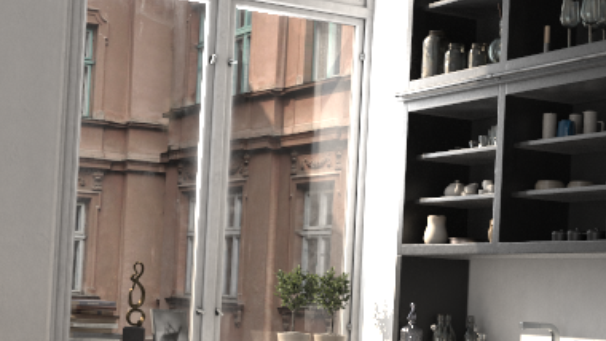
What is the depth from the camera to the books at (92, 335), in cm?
683.2
